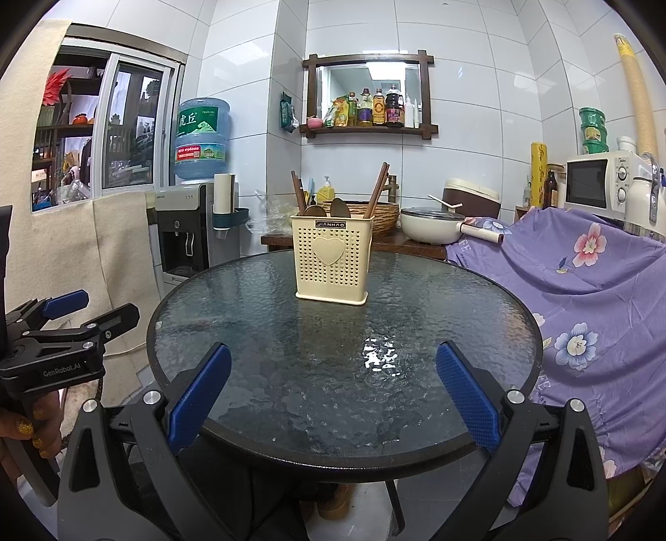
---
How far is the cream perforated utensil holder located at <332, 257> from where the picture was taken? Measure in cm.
Maybe 45.1cm.
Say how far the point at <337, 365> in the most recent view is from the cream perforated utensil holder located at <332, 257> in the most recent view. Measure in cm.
Approximately 20.3cm.
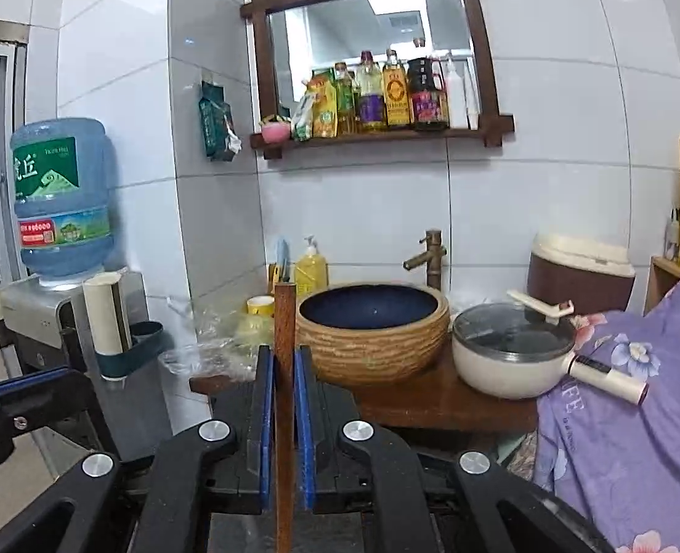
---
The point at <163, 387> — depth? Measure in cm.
Close to 98.7cm.
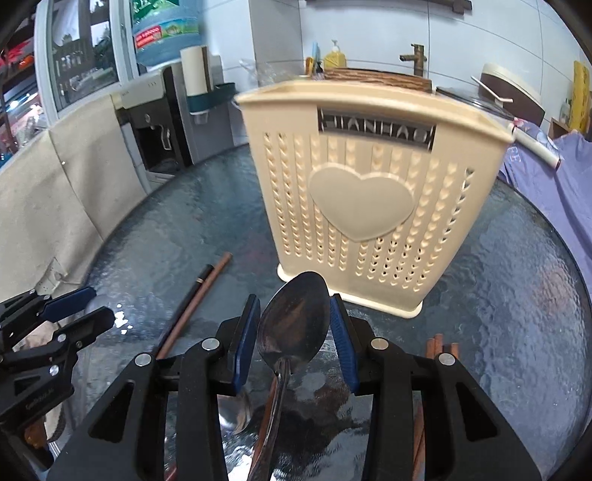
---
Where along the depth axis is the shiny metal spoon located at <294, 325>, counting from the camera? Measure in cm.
Roughly 10.5cm.
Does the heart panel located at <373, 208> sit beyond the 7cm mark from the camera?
Yes.
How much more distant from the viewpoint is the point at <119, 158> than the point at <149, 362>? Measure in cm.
About 66.2cm further away.
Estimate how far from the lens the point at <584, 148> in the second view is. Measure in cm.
Its depth is about 88.7cm.
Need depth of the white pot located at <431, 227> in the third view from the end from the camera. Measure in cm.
The white pot located at <431, 227> in the third view from the end sits about 92.3cm away.
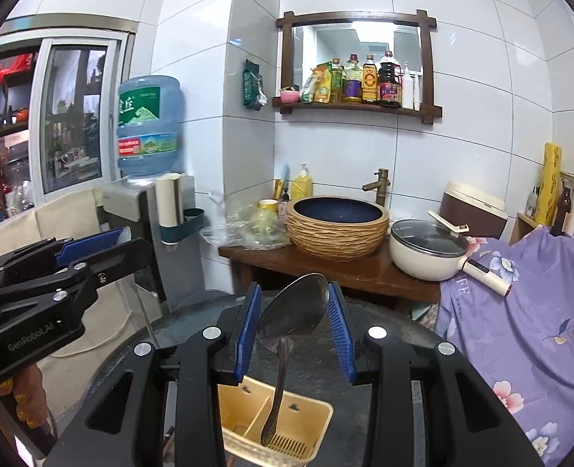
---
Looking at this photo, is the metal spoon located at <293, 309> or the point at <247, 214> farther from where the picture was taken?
The point at <247, 214> is the farther one.
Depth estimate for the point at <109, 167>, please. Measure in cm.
That's 82.1cm.
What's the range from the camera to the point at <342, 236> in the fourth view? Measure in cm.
It's 70.5cm away.
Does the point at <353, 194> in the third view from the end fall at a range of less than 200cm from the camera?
Yes.
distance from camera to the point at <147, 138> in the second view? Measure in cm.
79.0cm or so.
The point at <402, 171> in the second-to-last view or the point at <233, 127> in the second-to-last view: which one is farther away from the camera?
The point at <233, 127> in the second-to-last view is farther.
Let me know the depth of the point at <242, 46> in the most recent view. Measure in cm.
That's 72.0cm.
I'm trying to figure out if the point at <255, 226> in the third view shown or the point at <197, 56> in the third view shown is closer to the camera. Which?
The point at <255, 226> in the third view shown, by the look of it.
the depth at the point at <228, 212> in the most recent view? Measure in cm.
Roughly 89.1cm from the viewpoint.
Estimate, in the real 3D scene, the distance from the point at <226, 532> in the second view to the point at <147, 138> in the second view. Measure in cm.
Somewhere around 84.6cm.
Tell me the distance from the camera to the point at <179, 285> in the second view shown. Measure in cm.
The camera is 86.9cm from the point at <179, 285> in the second view shown.
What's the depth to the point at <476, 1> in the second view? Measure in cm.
Close to 82.2cm.
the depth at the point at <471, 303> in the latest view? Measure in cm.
That's 52.4cm.
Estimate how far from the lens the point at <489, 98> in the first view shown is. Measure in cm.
Looks like 101.1cm.
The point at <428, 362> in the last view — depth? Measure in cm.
Close to 6.3cm.
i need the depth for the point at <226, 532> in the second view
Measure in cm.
Estimated at 42.5cm.
